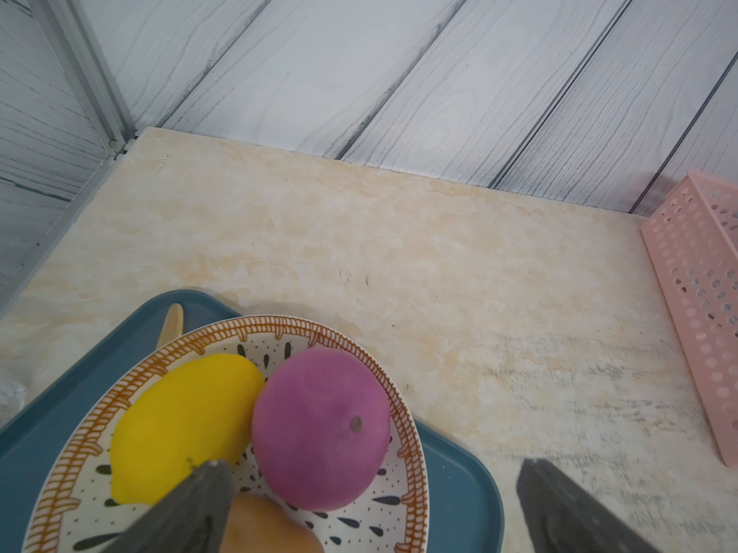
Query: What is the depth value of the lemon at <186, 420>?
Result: about 16.2 centimeters
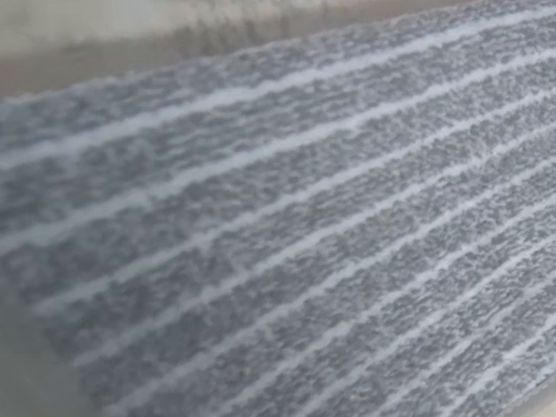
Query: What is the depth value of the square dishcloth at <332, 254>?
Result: about 14.5 centimeters
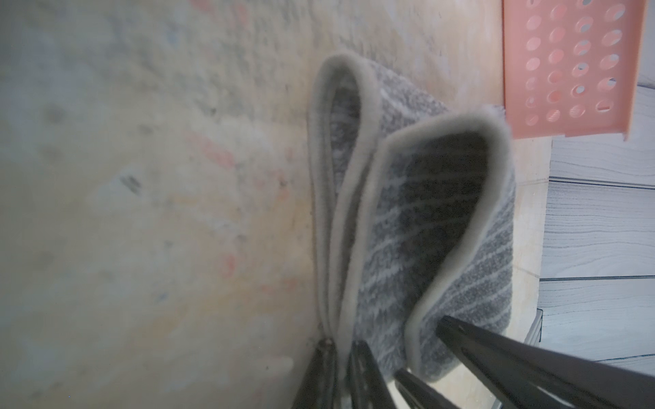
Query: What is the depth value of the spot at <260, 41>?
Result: about 6.6 centimeters
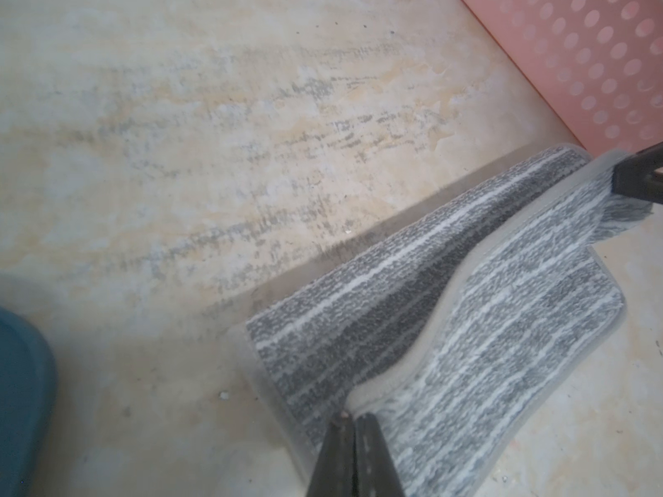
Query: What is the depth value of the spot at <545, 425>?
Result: about 15.0 centimeters
